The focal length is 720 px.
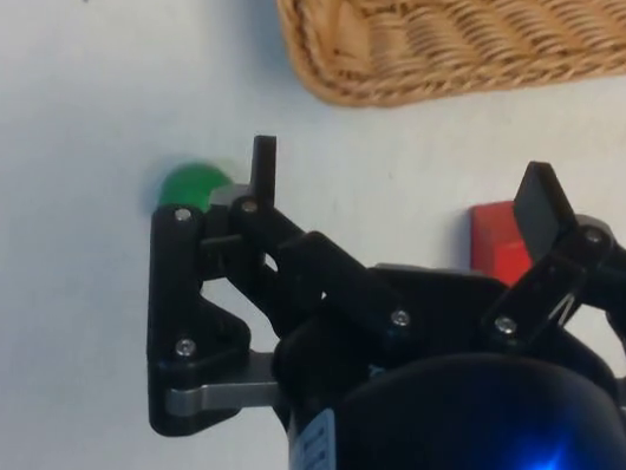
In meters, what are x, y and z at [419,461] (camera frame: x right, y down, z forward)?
(0.016, 0.033, 0.105)

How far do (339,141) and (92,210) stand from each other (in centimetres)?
14.9

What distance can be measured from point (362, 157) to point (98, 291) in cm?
18.4

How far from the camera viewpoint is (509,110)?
415 millimetres

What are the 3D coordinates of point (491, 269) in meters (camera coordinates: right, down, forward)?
(0.104, 0.020, 0.416)

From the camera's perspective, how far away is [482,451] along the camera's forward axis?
0.344 ft

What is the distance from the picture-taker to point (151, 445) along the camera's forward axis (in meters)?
0.520

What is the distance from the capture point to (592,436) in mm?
110

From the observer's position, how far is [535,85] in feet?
1.112

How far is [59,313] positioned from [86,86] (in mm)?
152

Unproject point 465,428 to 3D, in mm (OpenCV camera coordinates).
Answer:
(23, 29, 108)

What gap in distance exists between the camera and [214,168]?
401mm

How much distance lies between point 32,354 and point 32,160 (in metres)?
0.140

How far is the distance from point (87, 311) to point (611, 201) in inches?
13.21

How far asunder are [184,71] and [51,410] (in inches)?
10.26

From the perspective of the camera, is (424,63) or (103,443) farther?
(103,443)

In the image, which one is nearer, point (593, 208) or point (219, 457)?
point (593, 208)

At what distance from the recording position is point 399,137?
0.416m

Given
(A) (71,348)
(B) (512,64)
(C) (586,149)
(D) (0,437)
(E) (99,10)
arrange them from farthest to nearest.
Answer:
(D) (0,437) → (A) (71,348) → (C) (586,149) → (E) (99,10) → (B) (512,64)

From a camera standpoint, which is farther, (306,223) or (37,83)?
(306,223)

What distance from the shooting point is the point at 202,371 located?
14.4 cm

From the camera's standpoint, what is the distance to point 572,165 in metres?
0.436

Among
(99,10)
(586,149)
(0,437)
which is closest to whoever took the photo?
(99,10)
